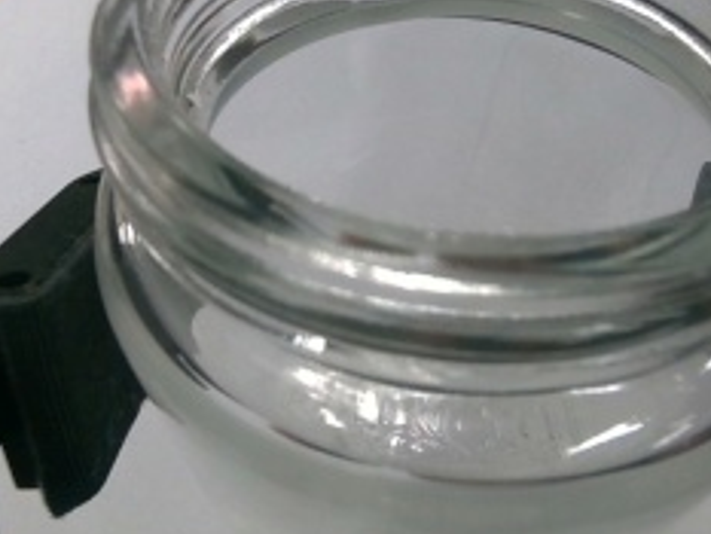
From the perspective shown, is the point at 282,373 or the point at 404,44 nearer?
the point at 282,373

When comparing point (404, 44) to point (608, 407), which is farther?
point (404, 44)

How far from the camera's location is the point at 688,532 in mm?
209

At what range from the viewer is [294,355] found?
0.072 m

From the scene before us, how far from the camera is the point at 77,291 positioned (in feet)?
0.263

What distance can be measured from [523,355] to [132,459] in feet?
0.619

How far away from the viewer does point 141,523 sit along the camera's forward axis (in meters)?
0.209

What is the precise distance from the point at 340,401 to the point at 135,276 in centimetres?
2.9

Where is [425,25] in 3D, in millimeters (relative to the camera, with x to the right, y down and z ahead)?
(16, -56, 152)

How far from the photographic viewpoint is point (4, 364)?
77 millimetres

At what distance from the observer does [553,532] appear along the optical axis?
0.223 ft

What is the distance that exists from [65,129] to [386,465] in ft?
0.996

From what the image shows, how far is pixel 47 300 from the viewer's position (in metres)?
0.074

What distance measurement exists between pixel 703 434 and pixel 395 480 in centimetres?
3.3

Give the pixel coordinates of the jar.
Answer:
(480,273)

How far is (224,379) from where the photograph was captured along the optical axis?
0.238 feet

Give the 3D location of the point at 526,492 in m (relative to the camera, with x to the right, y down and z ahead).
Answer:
(0.017, 0.023, 0.065)

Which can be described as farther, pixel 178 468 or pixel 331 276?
pixel 178 468
